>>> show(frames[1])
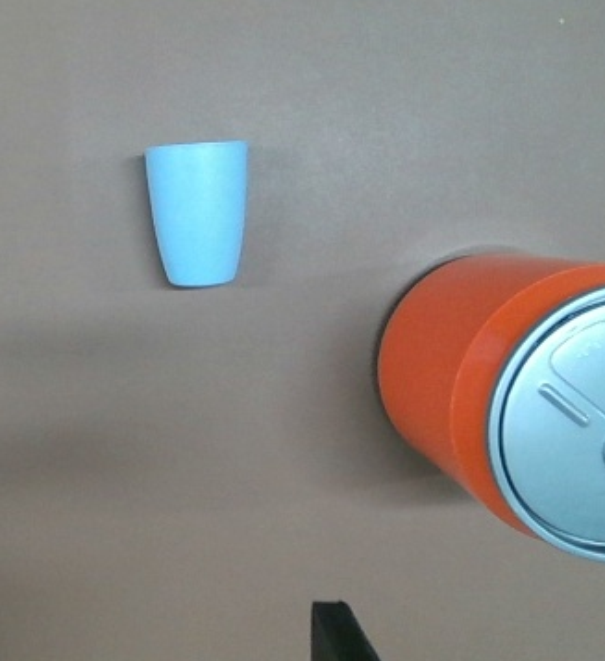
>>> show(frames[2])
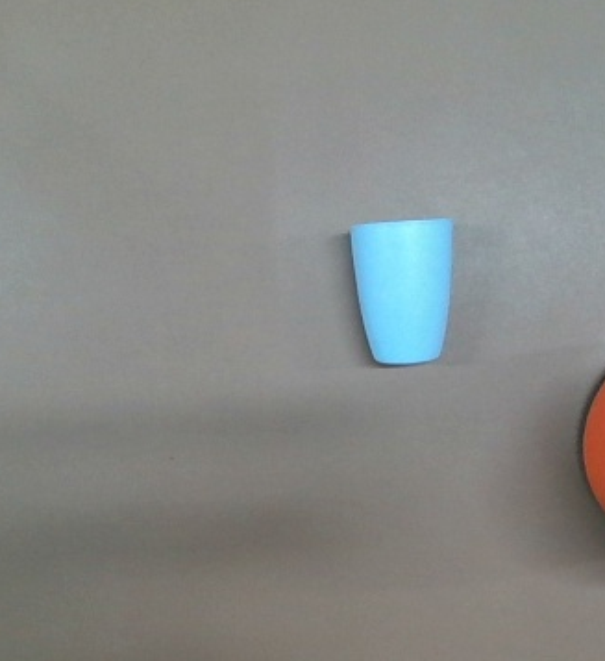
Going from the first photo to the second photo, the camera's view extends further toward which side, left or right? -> Left.
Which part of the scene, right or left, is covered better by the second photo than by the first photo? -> Left.
